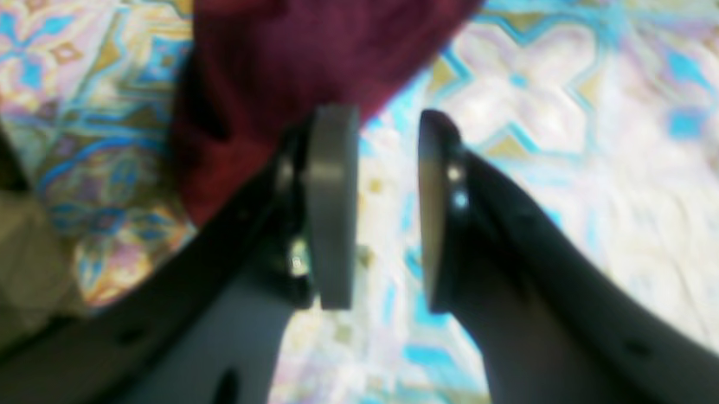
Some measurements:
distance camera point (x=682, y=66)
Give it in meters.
Depth: 0.21 m.

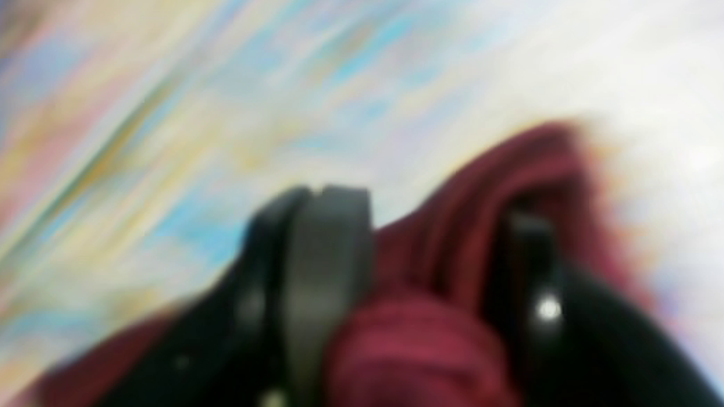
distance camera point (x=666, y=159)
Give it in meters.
Depth: 0.24 m.

